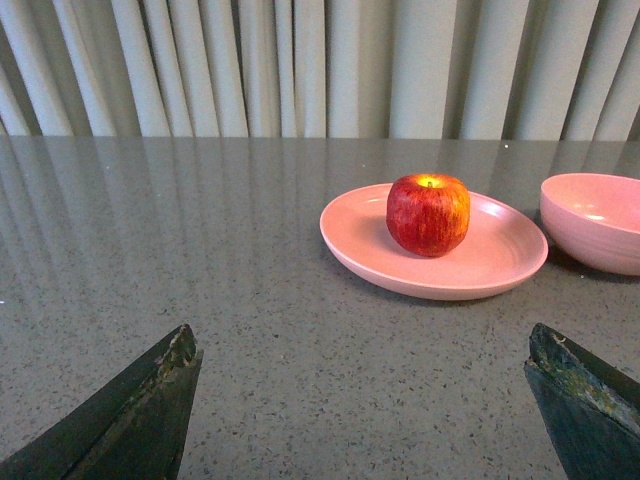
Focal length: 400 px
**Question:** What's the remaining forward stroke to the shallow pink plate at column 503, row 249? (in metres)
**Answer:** Along where the gripper points, the separation between its tips and the shallow pink plate at column 503, row 249 is 0.229m.

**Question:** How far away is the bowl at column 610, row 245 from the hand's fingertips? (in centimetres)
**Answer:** The bowl at column 610, row 245 lies roughly 28.9cm from the fingertips.

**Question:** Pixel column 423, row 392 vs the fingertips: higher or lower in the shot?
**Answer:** Pixel column 423, row 392 is lower in the shot.

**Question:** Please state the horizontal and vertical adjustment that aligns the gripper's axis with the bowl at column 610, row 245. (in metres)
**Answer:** Aligning the claw with the bowl at column 610, row 245 in the end effector's frame takes 0.211m to the right and 0.080m down.

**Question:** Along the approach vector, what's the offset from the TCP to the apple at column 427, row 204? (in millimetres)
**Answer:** The forward offset of the apple at column 427, row 204 from the gripper's fingertips along the approach axis is 211mm.

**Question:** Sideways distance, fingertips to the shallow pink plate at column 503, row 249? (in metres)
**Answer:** To line the gripper up with the shallow pink plate at column 503, row 249, it needs to move 0.156m to the right.

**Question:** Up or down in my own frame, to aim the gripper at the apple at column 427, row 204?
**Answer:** To aim directly at the apple at column 427, row 204, the end effector must shift, in its own frame, down.

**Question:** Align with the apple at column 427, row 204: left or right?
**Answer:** Aligning the TCP with the apple at column 427, row 204 requires a shift to the right.

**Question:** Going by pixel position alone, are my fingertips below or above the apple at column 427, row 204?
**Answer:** The fingertips appear below the apple at column 427, row 204 in the photo.

